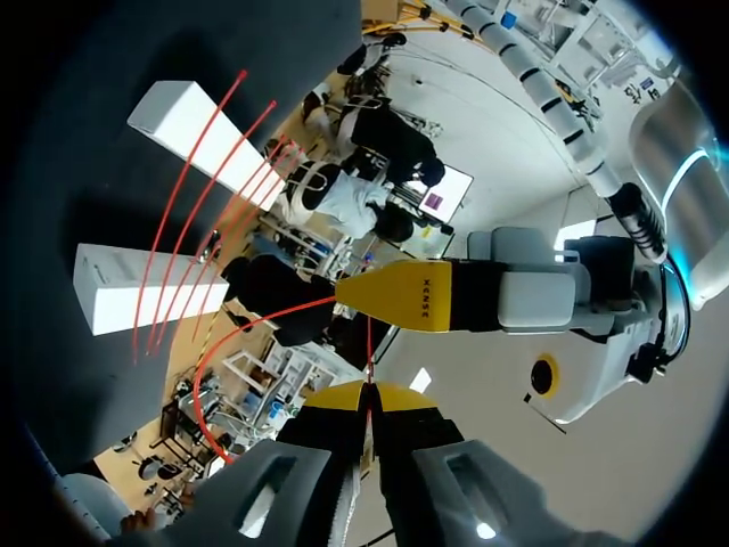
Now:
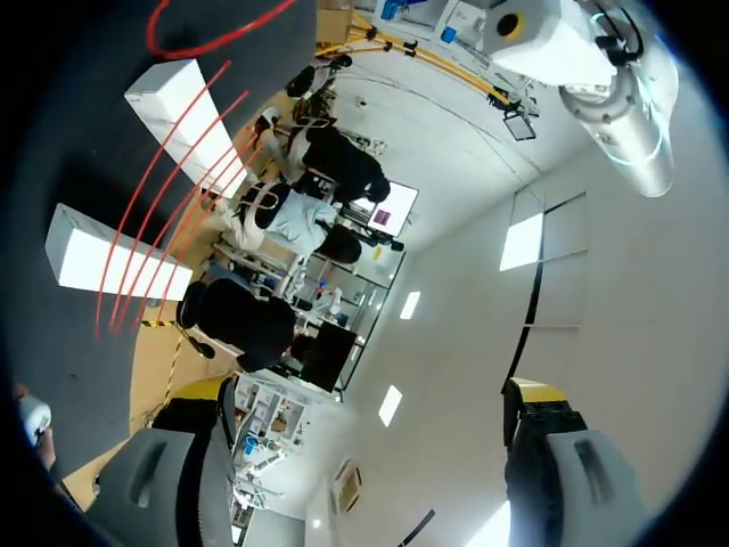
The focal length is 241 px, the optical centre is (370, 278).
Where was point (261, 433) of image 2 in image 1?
[288, 398]
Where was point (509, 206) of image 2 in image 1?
[563, 206]
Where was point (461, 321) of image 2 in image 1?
hidden
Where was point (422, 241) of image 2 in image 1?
[472, 226]
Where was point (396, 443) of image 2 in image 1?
hidden
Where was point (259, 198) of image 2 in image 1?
[307, 178]
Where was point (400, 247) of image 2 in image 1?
[449, 231]
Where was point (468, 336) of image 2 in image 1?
[504, 334]
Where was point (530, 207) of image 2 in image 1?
[583, 212]
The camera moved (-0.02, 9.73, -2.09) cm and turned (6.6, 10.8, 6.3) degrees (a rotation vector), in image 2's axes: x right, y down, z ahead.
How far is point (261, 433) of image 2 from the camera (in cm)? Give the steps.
In image 1: (288, 398)
Lens distortion: too large to triangulate
Depth by eye ≈ 364.0 cm
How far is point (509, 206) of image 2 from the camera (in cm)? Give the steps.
In image 1: (563, 206)
Lens distortion: too large to triangulate
Depth by eye ≈ 270.7 cm
